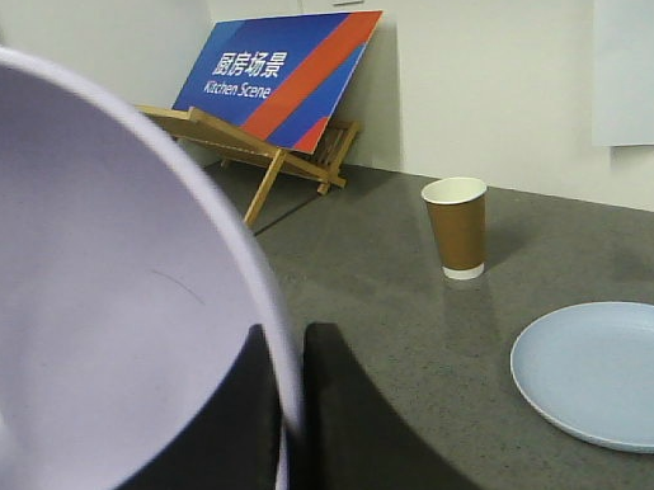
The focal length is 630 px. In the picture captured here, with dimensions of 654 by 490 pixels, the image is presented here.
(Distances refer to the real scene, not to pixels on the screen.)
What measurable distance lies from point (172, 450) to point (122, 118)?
64 millimetres

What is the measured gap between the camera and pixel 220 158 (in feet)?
5.623

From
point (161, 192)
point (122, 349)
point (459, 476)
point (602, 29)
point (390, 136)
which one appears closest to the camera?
point (459, 476)

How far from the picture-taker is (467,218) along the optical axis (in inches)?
34.93

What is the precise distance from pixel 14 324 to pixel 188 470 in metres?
0.117

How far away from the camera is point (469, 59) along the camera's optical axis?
3.650 feet

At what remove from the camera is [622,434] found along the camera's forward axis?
0.613 m

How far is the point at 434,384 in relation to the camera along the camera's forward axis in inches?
29.24

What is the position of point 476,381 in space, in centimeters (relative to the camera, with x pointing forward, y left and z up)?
(73.4, -16.9, -15.4)

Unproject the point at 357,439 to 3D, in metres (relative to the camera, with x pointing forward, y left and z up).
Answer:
(0.079, -0.004, -0.024)

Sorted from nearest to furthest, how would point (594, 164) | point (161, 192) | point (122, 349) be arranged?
1. point (161, 192)
2. point (122, 349)
3. point (594, 164)

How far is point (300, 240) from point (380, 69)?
0.399 meters

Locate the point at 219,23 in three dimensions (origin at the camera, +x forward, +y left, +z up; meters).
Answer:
(1.571, 0.276, 0.568)

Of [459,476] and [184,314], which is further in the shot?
[184,314]

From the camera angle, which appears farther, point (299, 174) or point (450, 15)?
point (299, 174)

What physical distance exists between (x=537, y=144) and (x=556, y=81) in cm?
11.9

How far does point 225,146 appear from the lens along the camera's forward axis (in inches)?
51.36

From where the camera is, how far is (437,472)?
73 millimetres

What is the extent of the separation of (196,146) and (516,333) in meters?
1.037

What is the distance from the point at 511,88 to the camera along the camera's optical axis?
1083 mm

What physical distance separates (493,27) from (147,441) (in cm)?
103.2

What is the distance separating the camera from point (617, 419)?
639 millimetres

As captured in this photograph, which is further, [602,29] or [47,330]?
[602,29]
